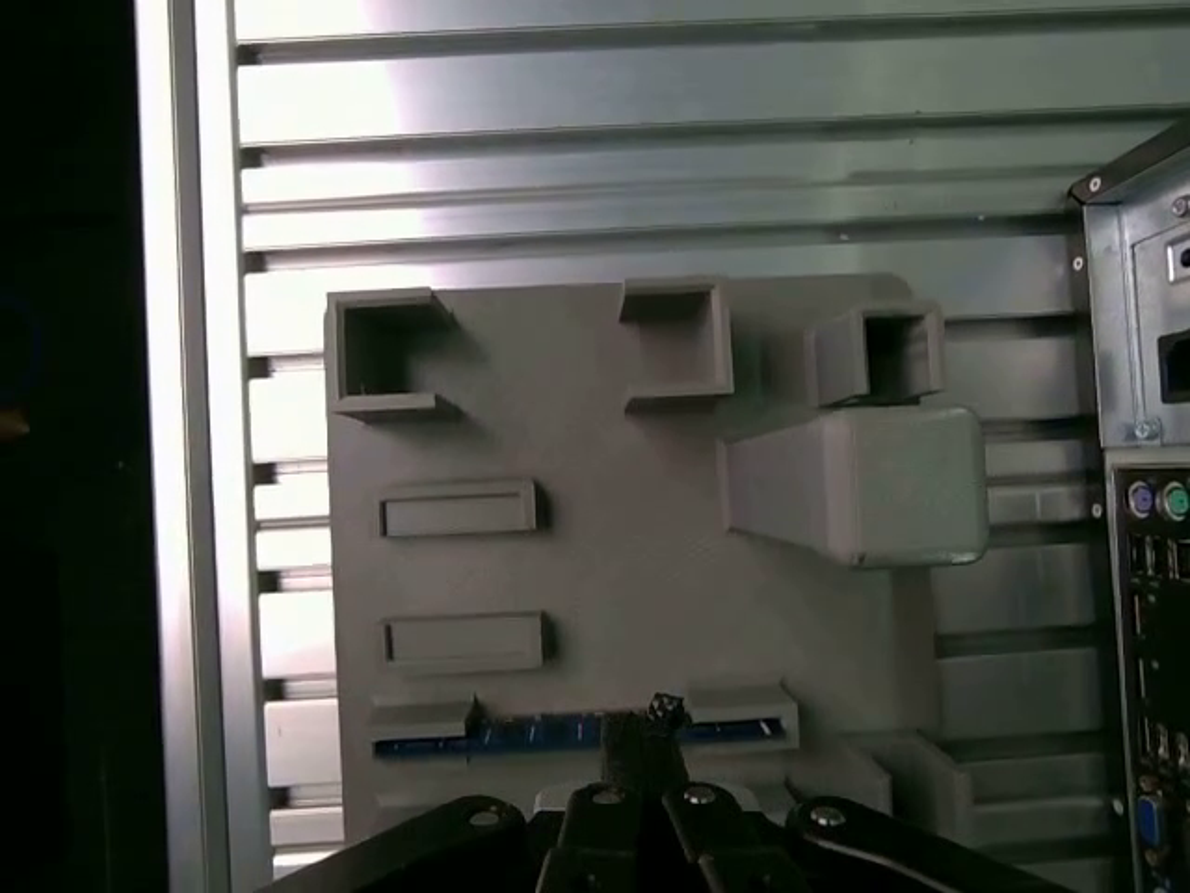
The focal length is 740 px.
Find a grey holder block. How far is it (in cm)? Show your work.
Location: (889, 354)
Edge pixels: (805, 356), (943, 352)
Size in pixels = √((943 − 805)² + (356 − 352)²) = 138 px
Actual size ≈ 4.8 cm
Depth = focal length × actual size / size in pixels = 740 × 4.8 / 138 = 25.7 cm
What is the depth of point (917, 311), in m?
0.233
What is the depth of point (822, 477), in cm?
13.7
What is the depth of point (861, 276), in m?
0.273
